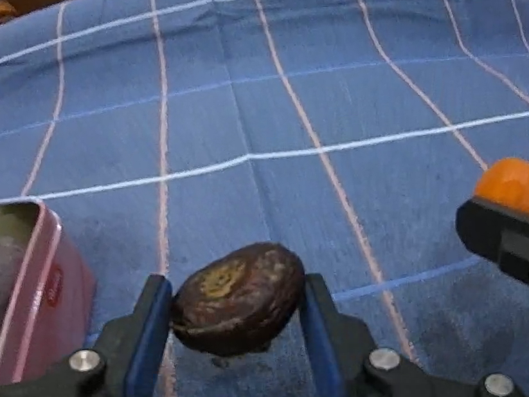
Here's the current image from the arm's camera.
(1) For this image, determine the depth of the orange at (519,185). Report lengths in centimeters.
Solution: The camera is 10.2 centimeters from the orange at (519,185).
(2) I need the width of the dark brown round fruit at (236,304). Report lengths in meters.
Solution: Somewhere near 0.040 meters.
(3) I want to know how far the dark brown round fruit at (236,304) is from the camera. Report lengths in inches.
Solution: The camera is 3.9 inches from the dark brown round fruit at (236,304).
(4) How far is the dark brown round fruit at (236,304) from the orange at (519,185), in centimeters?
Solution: About 9.6 centimeters, straight-line.
